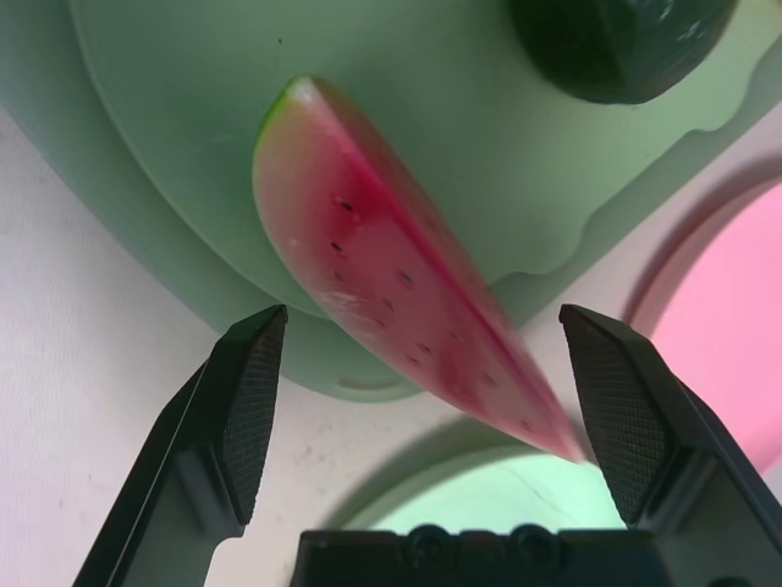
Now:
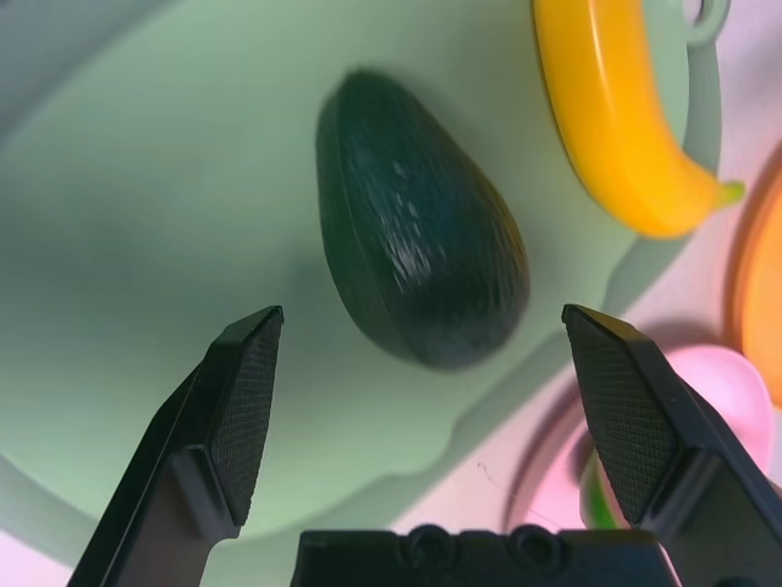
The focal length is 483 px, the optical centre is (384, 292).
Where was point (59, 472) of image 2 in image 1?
[209, 219]
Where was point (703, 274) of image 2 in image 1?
out of view
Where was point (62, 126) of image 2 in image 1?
out of view
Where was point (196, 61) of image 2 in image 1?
out of view
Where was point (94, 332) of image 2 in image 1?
[252, 49]
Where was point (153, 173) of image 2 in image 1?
out of view
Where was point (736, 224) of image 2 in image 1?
out of view
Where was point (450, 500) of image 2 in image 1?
hidden
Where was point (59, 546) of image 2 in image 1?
[206, 308]
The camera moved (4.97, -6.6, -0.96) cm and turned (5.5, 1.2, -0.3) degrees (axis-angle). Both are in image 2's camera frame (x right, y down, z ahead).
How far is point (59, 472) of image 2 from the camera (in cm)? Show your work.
In image 1: (209, 219)
Lens distortion: small
With the camera's turn undone = (209, 219) rotated by (-5.5, -1.2, 0.3) degrees = (200, 265)
Disparity in y = 265 - 472 = -207 px
Pixels from centre = 265 - 292 = -27 px
Depth = (focal length · move down - pixels from centre · move ahead) / disparity = (483 · (-6.6) - (-27) · (-0.96)) / (-207) = (-3187.8 - 25.92) / (-207) = -3213.72 / (-207) = 15.5 cm
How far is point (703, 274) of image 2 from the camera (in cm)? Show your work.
In image 1: out of view, so can't triangulate
Estimated depth ≈ 24.1 cm
